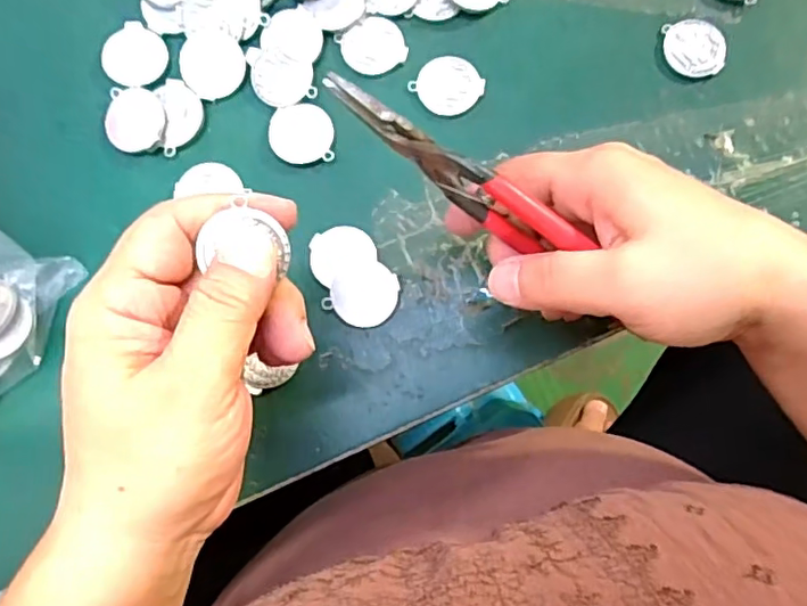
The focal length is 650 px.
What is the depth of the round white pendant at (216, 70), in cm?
30.5
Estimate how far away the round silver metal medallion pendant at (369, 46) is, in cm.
31.1
